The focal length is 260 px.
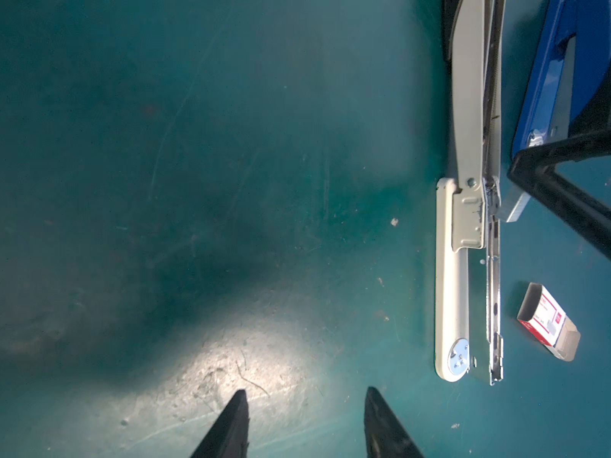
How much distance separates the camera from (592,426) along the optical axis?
367 millimetres

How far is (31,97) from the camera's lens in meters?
0.10

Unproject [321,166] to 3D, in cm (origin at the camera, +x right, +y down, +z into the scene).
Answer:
(0.9, -3.2, 14.9)

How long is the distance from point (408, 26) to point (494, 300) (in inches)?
7.04

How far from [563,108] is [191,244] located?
289 mm

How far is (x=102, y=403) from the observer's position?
0.346ft

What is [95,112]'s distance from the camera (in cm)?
10.4

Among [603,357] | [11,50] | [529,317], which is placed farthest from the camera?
[603,357]

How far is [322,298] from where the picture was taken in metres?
0.15

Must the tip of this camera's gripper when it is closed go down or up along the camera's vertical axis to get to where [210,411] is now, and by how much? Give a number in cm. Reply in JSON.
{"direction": "down", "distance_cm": 2.9}

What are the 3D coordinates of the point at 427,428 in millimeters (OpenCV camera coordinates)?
(101, 154, 200)

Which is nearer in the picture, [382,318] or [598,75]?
[382,318]

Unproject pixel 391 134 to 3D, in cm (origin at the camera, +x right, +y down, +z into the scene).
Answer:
(5.6, -5.6, 17.1)

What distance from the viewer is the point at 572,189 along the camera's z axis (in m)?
0.12

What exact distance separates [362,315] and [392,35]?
6.52 inches

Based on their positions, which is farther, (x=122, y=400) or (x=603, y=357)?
(x=603, y=357)

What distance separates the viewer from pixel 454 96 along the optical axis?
0.583 ft

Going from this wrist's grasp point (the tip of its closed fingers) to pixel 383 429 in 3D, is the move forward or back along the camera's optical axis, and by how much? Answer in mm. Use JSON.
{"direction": "back", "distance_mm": 22}

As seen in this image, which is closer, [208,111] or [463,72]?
[208,111]

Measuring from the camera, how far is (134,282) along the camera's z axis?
4.35 inches

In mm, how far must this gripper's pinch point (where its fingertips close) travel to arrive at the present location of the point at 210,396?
63

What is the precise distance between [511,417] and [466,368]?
0.448 feet

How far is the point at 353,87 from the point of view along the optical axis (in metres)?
0.16

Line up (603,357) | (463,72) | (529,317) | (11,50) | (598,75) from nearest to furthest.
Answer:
(11,50)
(463,72)
(598,75)
(529,317)
(603,357)

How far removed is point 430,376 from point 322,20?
239mm

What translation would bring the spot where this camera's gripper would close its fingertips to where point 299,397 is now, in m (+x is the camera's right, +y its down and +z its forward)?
(-0.003, 0.037, 0.058)

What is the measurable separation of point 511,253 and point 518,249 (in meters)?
0.01
